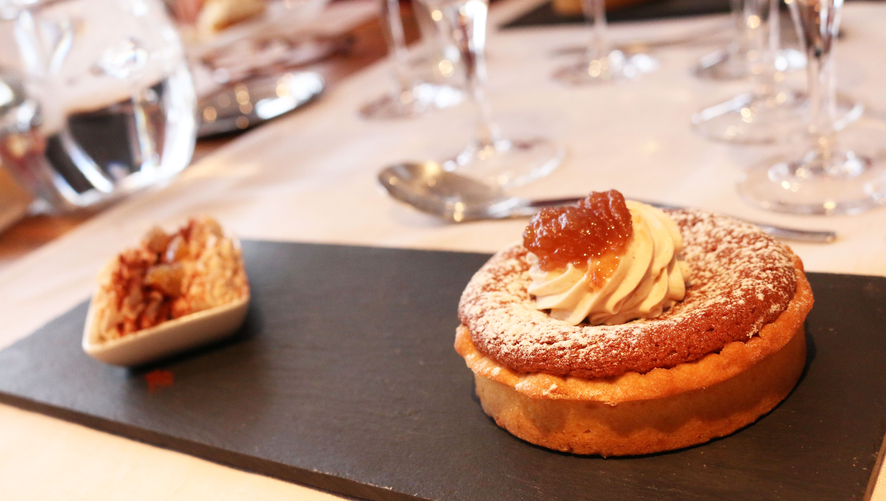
The silver spoon located at column 499, row 204 lies at a distance from the golden tart crust located at column 649, row 395 of about 16.2 cm.
The camera is separated from the golden tart crust located at column 649, row 395 by 26.1 cm.
Of the silver spoon located at column 499, row 204 and the piped cream swirl located at column 625, row 284, nearest the camera position is the piped cream swirl.
